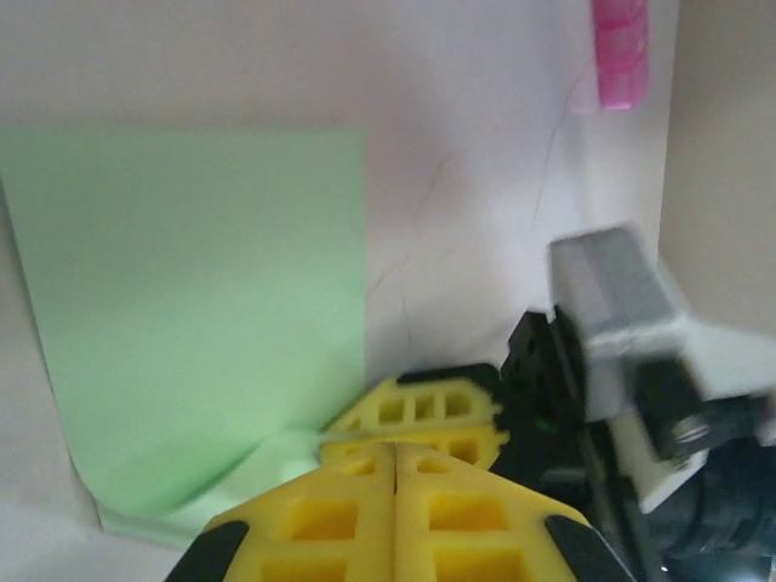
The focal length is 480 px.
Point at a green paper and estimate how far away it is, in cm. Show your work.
Location: (192, 260)
Endpoints: (182, 132), (182, 505)
Size in the image = 505 − 132 = 373 px
Real size ≈ 10.7 cm
Depth = focal length × real size / size in the image = 480 × 10.7 / 373 = 13.8 cm
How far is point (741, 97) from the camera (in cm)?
50.1
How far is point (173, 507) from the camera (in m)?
0.14
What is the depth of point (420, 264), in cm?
21.1
